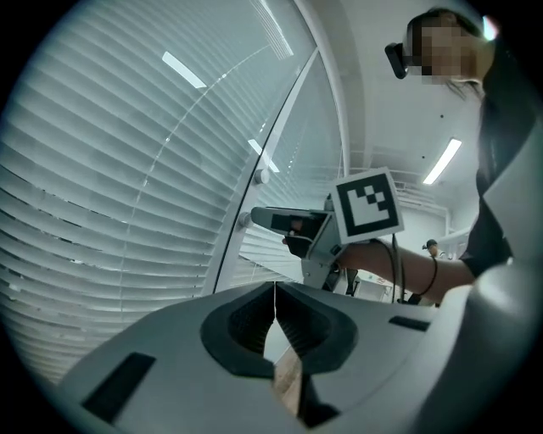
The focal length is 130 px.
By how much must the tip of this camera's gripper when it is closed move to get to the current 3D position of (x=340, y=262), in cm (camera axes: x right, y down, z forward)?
(8.7, 1.1, 5.1)

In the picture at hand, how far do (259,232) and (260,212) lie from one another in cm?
16.3

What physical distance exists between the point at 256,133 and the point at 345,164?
8.883 feet

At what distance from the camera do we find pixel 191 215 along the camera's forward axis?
20.1 cm

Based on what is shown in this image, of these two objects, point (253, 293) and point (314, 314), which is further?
point (253, 293)

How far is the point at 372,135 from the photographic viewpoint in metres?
2.31

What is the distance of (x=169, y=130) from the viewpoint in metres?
0.14

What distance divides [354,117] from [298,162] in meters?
3.08

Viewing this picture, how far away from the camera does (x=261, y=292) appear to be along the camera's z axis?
0.278ft

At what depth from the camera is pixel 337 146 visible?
139.7cm

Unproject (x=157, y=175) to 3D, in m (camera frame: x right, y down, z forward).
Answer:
(-0.168, -0.060, 0.146)

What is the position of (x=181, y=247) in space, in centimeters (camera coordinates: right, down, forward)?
(-15.6, 5.4, 19.2)

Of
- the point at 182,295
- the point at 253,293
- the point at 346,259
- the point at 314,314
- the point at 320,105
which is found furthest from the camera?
the point at 320,105

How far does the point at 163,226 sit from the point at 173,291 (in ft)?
0.40

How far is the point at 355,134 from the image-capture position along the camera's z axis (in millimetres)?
2503

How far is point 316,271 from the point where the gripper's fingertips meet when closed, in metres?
0.08

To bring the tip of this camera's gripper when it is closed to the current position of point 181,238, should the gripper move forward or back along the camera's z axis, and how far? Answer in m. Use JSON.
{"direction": "forward", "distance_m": 0.081}

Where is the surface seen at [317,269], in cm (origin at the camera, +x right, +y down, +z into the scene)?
(6.2, 7.2, 16.2)

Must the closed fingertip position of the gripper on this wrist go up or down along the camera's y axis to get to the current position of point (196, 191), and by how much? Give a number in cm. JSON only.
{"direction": "up", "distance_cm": 9.8}

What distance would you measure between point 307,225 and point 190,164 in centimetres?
20.7

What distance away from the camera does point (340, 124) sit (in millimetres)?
1446

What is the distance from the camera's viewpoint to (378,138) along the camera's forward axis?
90.13 inches

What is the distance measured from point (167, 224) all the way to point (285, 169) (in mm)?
386

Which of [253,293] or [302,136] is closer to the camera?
[253,293]

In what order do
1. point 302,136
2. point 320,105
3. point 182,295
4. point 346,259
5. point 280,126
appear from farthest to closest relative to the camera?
1. point 320,105
2. point 302,136
3. point 280,126
4. point 182,295
5. point 346,259

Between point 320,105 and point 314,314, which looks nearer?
point 314,314

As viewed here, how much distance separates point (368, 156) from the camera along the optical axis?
2.90 m
